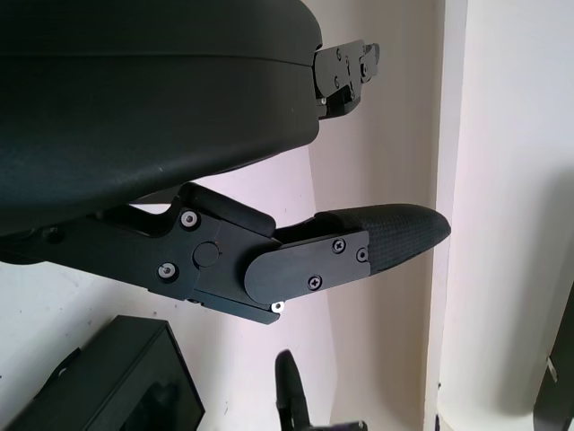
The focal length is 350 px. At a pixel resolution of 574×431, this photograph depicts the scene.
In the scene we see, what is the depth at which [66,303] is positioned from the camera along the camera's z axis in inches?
6.86

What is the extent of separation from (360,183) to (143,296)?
0.368 metres

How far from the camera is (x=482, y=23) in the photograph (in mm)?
423

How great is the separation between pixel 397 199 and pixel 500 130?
0.524 feet

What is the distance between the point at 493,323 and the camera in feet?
1.896

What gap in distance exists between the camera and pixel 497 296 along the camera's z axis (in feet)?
1.829

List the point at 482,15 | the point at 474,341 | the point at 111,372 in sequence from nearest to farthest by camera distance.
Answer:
the point at 111,372
the point at 482,15
the point at 474,341

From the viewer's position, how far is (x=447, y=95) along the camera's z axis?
420 mm

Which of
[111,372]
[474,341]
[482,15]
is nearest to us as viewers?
[111,372]

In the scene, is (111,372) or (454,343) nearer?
(111,372)

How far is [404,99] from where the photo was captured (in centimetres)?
45.9

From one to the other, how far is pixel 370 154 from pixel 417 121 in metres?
0.075

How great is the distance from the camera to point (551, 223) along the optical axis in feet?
1.623

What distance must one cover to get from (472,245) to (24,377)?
1.800 feet

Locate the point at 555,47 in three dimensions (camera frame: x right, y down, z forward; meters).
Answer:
(0.321, -0.197, 0.417)

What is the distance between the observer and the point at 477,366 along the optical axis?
618mm

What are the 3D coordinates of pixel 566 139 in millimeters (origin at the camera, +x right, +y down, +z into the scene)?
(362, -94, 451)

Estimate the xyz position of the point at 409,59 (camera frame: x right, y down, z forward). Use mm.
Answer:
(154, -191, 438)

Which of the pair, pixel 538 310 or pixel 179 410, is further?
pixel 538 310

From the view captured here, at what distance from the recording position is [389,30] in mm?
429

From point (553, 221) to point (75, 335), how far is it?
1.907 feet

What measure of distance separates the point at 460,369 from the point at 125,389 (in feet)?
2.090

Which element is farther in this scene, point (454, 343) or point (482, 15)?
point (454, 343)
